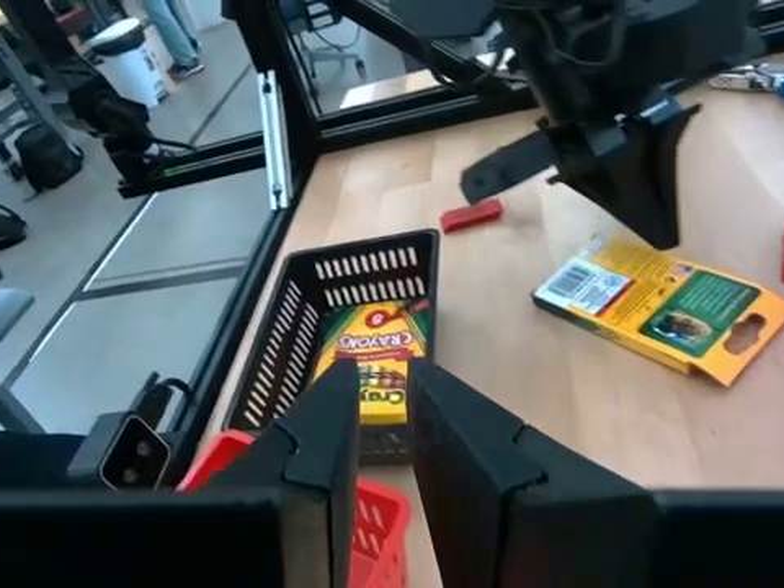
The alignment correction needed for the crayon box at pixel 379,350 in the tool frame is 16 mm right and 100 mm down.
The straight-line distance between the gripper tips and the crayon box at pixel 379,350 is 233 mm.
